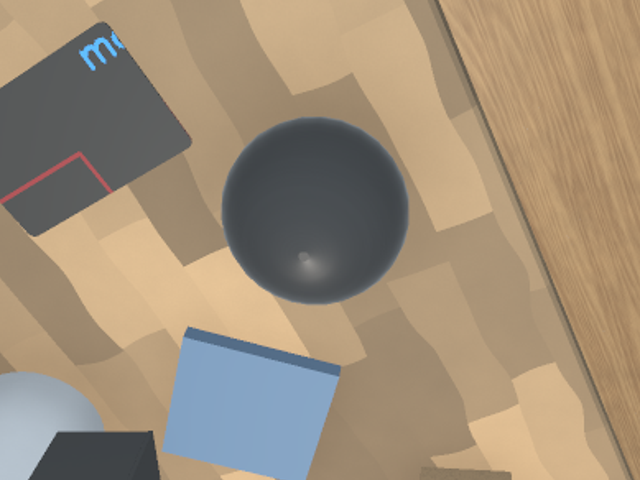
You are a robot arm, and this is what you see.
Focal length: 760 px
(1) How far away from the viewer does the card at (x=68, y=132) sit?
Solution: 30.7 centimetres.
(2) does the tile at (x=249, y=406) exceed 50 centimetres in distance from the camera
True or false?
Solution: False.
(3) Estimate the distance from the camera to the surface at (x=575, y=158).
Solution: 114.7 centimetres.
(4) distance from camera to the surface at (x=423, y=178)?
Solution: 29.9 centimetres.
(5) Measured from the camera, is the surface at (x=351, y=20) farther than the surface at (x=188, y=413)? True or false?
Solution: False.
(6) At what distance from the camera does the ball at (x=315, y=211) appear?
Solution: 24.0 centimetres.
